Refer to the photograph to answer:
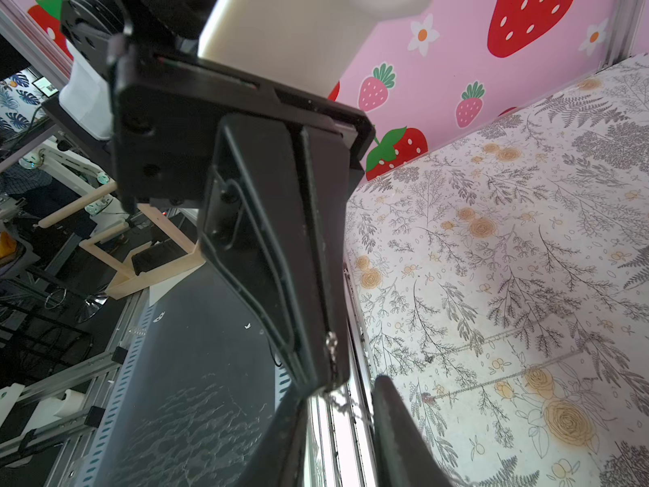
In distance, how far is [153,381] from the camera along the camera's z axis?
0.547 meters

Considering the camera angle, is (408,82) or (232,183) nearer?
(232,183)

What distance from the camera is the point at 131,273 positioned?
30.99 inches

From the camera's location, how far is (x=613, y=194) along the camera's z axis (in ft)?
1.257

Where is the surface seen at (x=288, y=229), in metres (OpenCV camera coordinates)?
(-0.011, -0.004, 0.088)

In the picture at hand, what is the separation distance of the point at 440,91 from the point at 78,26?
0.607 m

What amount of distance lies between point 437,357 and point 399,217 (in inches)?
10.34

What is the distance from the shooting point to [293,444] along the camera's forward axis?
0.072 m

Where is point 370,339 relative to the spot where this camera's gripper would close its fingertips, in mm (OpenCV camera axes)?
(66, 86, 319)

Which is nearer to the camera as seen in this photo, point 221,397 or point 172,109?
point 172,109

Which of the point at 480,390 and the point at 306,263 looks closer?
the point at 306,263

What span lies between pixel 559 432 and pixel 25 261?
3146mm

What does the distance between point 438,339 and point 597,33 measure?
72.7 centimetres

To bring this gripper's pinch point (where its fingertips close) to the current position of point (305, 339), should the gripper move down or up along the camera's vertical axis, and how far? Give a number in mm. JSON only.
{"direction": "up", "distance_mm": 22}

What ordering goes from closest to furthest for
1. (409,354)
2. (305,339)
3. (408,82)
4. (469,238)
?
(305,339) → (409,354) → (469,238) → (408,82)

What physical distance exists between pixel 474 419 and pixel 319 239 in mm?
330

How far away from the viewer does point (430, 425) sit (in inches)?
12.58

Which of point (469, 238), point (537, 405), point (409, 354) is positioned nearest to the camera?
point (537, 405)

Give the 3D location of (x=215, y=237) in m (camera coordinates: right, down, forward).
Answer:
(-0.045, -0.003, 0.115)

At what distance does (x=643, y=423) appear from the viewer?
0.808 ft

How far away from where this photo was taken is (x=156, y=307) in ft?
2.272

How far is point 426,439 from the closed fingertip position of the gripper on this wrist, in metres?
0.293

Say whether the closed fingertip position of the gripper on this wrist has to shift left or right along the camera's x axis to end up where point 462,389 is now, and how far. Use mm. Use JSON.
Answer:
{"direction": "right", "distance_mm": 163}

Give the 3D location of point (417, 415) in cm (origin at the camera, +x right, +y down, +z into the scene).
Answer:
(11.4, 19.5, 33.1)

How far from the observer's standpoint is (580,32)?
0.550 metres

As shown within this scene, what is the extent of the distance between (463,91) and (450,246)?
0.374 m

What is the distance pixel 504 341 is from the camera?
0.336 m
